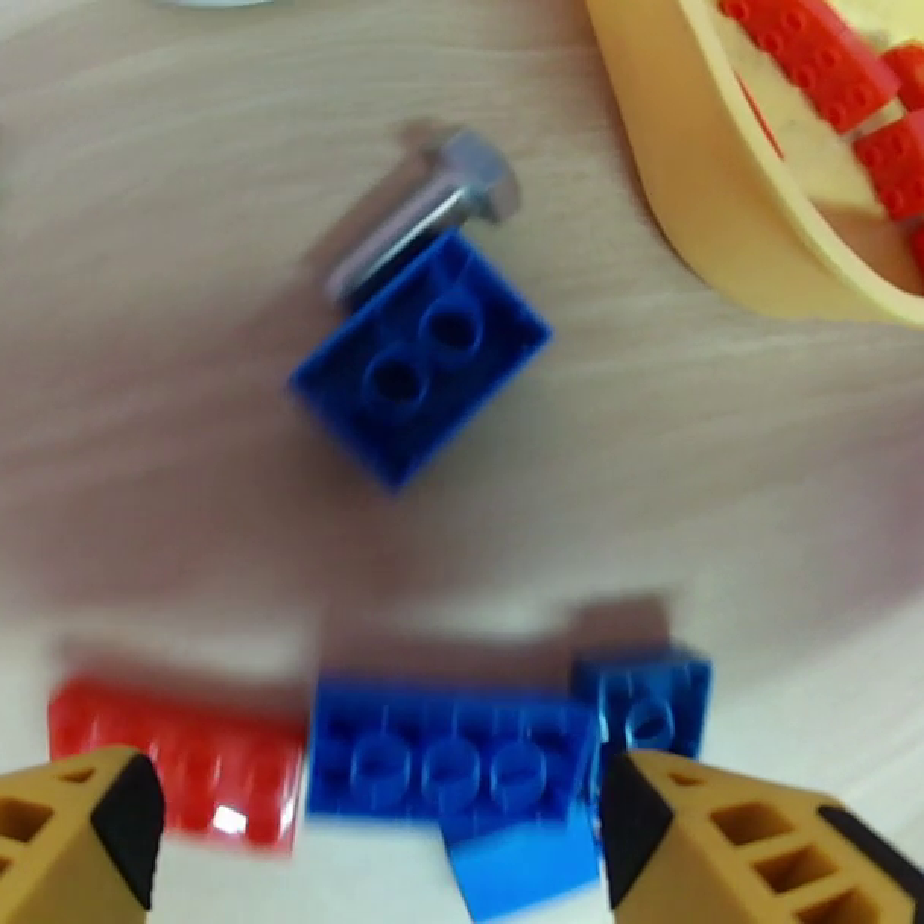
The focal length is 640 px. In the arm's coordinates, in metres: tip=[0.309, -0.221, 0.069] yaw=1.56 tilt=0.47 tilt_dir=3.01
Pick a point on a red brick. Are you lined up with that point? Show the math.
Red brick: at (181, 754)
Where the gripper would land: (373, 697)
Error right in the image: about -0.044 m
Error up in the image: about -0.015 m
Image right, in the arm's axes = (cos(yaw), sin(yaw)) = (cos(1.56), sin(1.56)) = (0.011, 1.000)
Image up, in the arm's axes = (-sin(yaw), cos(yaw)) = (-1.000, 0.011)
Move = error right * image right + error up * image up = -0.044 * (0.011, 1.000) + (-0.015) * (-1.000, 0.011) = (0.015, -0.044) m
New position = tip + move = (0.309, -0.221) + (0.015, -0.044) = (0.324, -0.265) m
Length of the move = sqrt(0.015^2 + (-0.044)^2) = 0.046 m
Lined up (within 0.02 m)? 0.046 >= 0.02, so no
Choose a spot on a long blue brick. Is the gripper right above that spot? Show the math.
Long blue brick: at (447, 754)
Where the gripper would land: (373, 697)
Error right in the image: about 0.017 m
Error up in the image: about -0.015 m
Image right, in the arm's axes = (cos(yaw), sin(yaw)) = (cos(1.56), sin(1.56)) = (0.011, 1.000)
Image up, in the arm's axes = (-sin(yaw), cos(yaw)) = (-1.000, 0.011)
Move = error right * image right + error up * image up = 0.017 * (0.011, 1.000) + (-0.015) * (-1.000, 0.011) = (0.015, 0.017) m
New position = tip + move = (0.309, -0.221) + (0.015, 0.017) = (0.324, -0.204) m
Length of the move = sqrt(0.015^2 + 0.017^2) = 0.023 m
Lined up (within 0.02 m)? 0.023 >= 0.02, so no
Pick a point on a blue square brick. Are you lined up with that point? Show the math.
Blue square brick: at (421, 362)
Where the gripper would land: (373, 697)
Error right in the image: about 0.009 m
Error up in the image: about 0.071 m
Image right, in the arm's axes = (cos(yaw), sin(yaw)) = (cos(1.56), sin(1.56)) = (0.011, 1.000)
Image up, in the arm's axes = (-sin(yaw), cos(yaw)) = (-1.000, 0.011)
Move = error right * image right + error up * image up = 0.009 * (0.011, 1.000) + 0.071 * (-1.000, 0.011) = (-0.071, 0.010) m
New position = tip + move = (0.309, -0.221) + (-0.071, 0.010) = (0.238, -0.211) m
Length of the move = sqrt((-0.071)^2 + 0.010^2) = 0.072 m
Lined up (within 0.02 m)? 0.072 >= 0.02, so no
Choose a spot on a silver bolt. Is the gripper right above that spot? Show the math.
Silver bolt: at (424, 213)
Where the gripper would land: (373, 697)
Error right in the image: about 0.011 m
Error up in the image: about 0.105 m
Image right, in the arm's axes = (cos(yaw), sin(yaw)) = (cos(1.56), sin(1.56)) = (0.011, 1.000)
Image up, in the arm's axes = (-sin(yaw), cos(yaw)) = (-1.000, 0.011)
Move = error right * image right + error up * image up = 0.011 * (0.011, 1.000) + 0.105 * (-1.000, 0.011) = (-0.105, 0.012) m
New position = tip + move = (0.309, -0.221) + (-0.105, 0.012) = (0.204, -0.209) m
Length of the move = sqrt((-0.105)^2 + 0.012^2) = 0.106 m
Lined up (within 0.02 m)? 0.106 >= 0.02, so no
